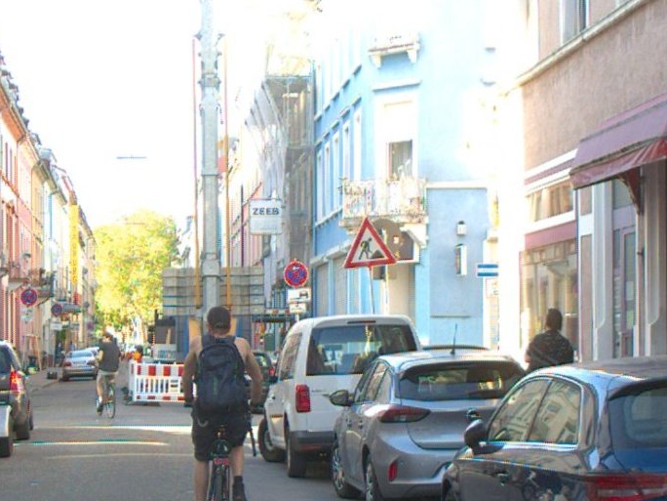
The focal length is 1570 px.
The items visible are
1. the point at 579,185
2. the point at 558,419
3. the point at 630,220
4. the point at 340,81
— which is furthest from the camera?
the point at 340,81

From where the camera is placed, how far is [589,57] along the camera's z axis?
20928 millimetres

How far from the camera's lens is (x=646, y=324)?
18.7 metres

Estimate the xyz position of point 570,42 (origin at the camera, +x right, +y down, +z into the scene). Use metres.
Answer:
(3.12, -2.61, 21.54)

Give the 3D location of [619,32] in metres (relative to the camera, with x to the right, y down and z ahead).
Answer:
(3.43, -2.49, 19.70)

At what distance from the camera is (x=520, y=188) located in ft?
80.3

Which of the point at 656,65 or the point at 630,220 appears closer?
the point at 656,65

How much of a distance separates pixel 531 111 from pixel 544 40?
3.80ft

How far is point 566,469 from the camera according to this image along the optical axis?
8063 millimetres

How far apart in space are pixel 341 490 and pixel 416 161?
23.7 m

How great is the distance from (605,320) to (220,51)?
28932mm

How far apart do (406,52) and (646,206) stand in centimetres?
2144

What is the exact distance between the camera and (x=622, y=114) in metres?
19.6

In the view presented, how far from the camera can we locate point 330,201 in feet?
161

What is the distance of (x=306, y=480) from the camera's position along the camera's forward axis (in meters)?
18.3

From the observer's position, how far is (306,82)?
51058 millimetres

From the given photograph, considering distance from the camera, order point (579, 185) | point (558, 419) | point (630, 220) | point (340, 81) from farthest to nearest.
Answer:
point (340, 81) > point (630, 220) > point (579, 185) > point (558, 419)

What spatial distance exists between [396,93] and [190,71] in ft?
32.0

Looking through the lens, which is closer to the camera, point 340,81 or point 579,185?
point 579,185

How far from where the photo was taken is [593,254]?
2066cm

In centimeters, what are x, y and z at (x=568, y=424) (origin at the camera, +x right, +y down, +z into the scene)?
(124, 88, 849)

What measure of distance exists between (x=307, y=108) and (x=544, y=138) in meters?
28.2
